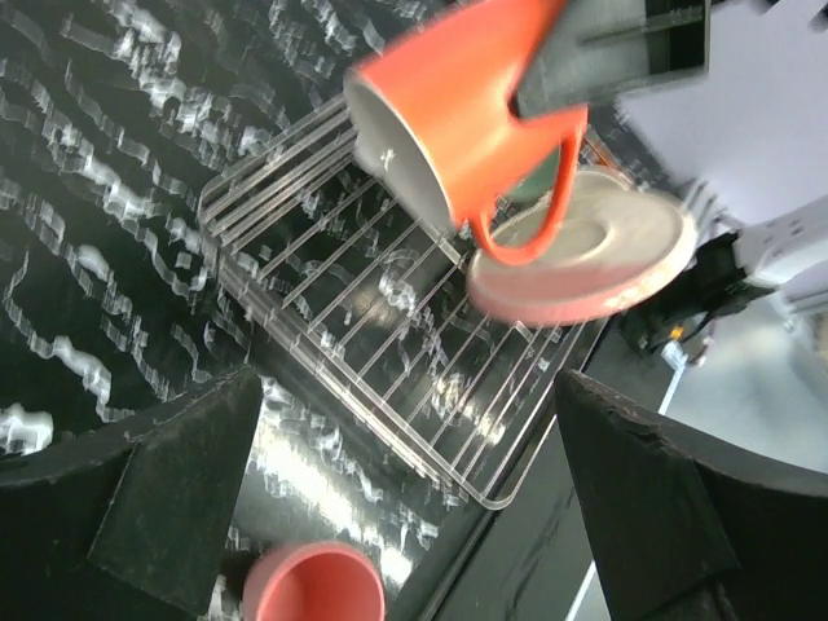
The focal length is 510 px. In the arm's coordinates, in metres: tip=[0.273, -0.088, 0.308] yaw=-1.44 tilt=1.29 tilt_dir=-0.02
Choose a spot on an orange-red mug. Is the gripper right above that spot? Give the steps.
Orange-red mug: pixel (441, 136)
Going straight down, the gripper lands at: (236, 465)
Offset right in the image: about 0.013 m
Offset up in the image: about 0.098 m
Image right, in the arm's axes = (cos(yaw), sin(yaw)) = (cos(-1.44), sin(-1.44)) = (0.130, -0.991)
Image up, in the arm's axes = (-sin(yaw), cos(yaw)) = (0.991, 0.130)
Move = offset right * image right + offset up * image up = 0.013 * (0.130, -0.991) + 0.098 * (0.991, 0.130) = (0.099, 0.000) m
New position = tip + move = (0.273, -0.088) + (0.099, 0.000) = (0.372, -0.088) m
Length of the move = sqrt(0.099^2 + 0.000^2) = 0.099 m
Lined up (within 0.02 m)? 0.099 >= 0.02, so no
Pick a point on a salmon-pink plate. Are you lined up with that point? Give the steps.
Salmon-pink plate: pixel (625, 242)
Going straight down, the gripper lands at: (236, 465)
Offset right in the image: about 0.265 m
Offset up in the image: about 0.185 m
Image right, in the arm's axes = (cos(yaw), sin(yaw)) = (cos(-1.44), sin(-1.44)) = (0.130, -0.991)
Image up, in the arm's axes = (-sin(yaw), cos(yaw)) = (0.991, 0.130)
Move = offset right * image right + offset up * image up = 0.265 * (0.130, -0.991) + 0.185 * (0.991, 0.130) = (0.218, -0.239) m
New position = tip + move = (0.273, -0.088) + (0.218, -0.239) = (0.491, -0.327) m
Length of the move = sqrt(0.218^2 + (-0.239)^2) = 0.323 m
Lined up (within 0.02 m)? 0.323 >= 0.02, so no
